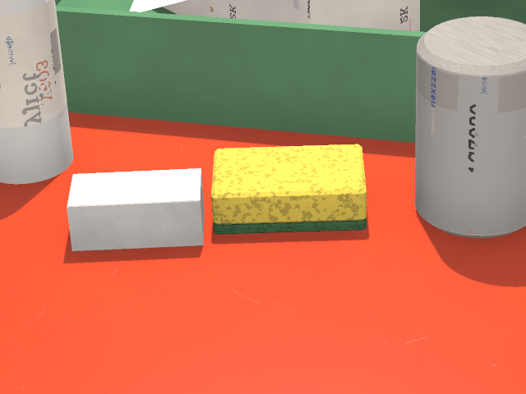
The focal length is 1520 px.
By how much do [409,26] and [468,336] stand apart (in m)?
0.360

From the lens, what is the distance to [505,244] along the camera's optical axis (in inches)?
34.32

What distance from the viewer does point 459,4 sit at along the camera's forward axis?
3.817 ft

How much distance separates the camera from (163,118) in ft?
3.353

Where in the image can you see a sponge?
[288, 189]

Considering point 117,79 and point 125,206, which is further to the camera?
point 117,79

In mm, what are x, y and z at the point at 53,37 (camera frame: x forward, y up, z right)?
(927, 97, -127)

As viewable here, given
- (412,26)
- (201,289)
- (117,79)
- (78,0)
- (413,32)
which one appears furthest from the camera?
(78,0)

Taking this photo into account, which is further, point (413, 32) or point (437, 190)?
point (413, 32)

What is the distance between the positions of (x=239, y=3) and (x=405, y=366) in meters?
0.401

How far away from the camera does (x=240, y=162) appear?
0.911 metres

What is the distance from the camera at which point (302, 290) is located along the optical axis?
83.9cm

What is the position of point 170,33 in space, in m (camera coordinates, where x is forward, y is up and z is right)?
(0.988, 0.106, -0.060)

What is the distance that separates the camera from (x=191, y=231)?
87.8 cm

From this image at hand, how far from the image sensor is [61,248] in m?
0.888

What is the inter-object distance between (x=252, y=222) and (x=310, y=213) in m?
0.034

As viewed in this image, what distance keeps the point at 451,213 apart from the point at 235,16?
0.301 metres

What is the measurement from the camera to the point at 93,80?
102.1 centimetres
